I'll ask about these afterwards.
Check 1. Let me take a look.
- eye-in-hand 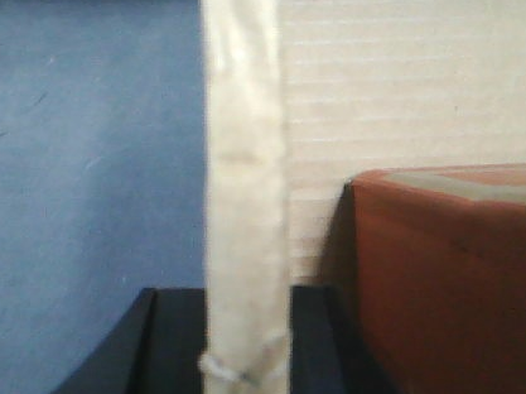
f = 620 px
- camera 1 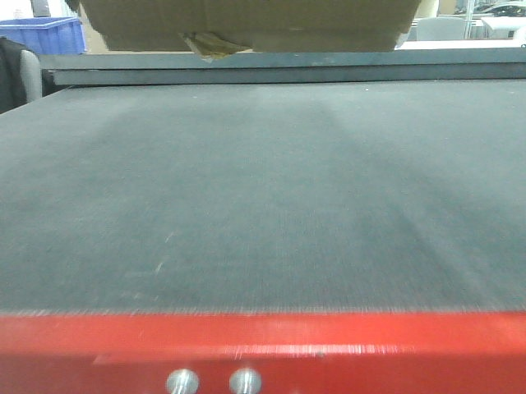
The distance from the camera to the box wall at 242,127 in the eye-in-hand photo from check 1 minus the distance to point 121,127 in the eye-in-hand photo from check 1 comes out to -61 cm.
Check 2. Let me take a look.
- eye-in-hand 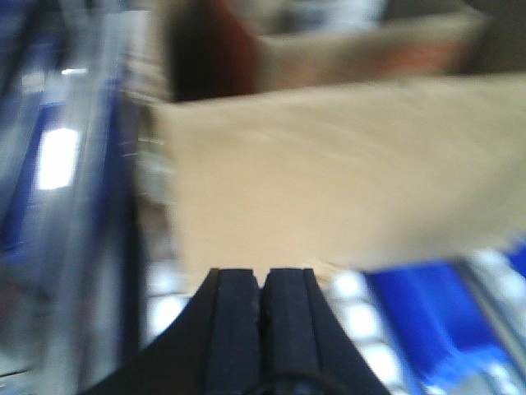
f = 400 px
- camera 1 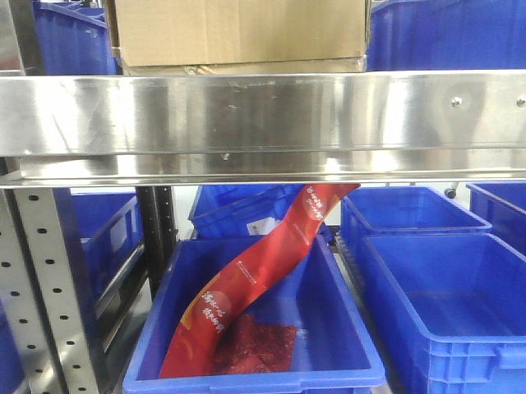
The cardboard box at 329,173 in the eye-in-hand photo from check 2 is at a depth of 26 cm.
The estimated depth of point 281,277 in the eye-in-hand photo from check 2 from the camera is 10 cm.
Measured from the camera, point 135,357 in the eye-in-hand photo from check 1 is 9 cm away.
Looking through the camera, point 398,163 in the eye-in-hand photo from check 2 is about 26 cm away.
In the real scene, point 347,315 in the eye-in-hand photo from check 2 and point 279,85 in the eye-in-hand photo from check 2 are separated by 21 cm, point to point.
